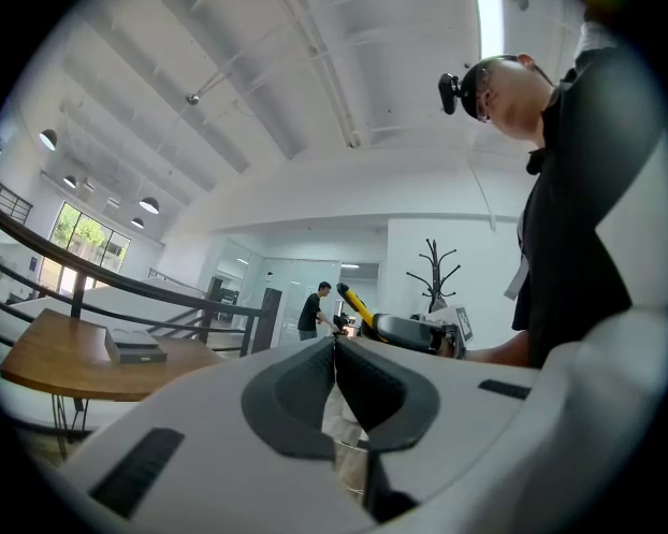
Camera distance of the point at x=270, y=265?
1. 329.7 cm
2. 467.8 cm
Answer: 2. 467.8 cm
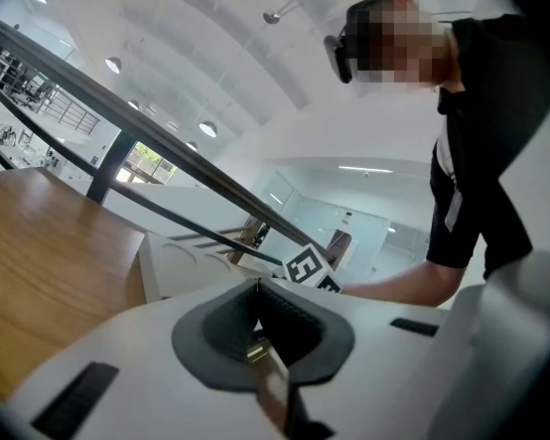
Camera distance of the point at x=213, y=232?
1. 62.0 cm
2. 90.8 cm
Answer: 1. 62.0 cm
